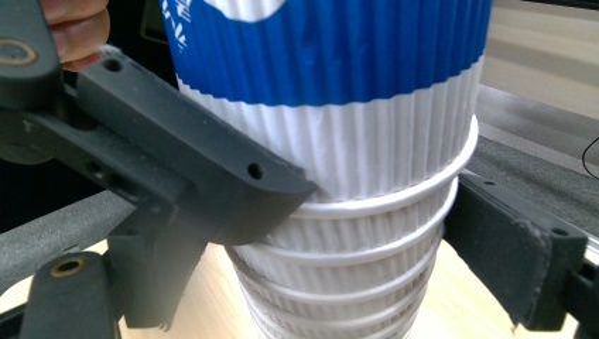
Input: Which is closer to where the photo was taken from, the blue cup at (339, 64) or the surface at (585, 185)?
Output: The blue cup at (339, 64) sits closer.
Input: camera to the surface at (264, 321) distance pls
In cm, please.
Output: The surface at (264, 321) sits about 9.4 centimetres away.
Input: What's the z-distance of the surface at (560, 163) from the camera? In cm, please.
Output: I'd estimate 133.8 centimetres.
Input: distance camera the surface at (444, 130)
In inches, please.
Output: Close to 2.3 inches.
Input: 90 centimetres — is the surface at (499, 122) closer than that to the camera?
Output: nope
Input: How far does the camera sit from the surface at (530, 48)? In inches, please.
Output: Maybe 48.6 inches.
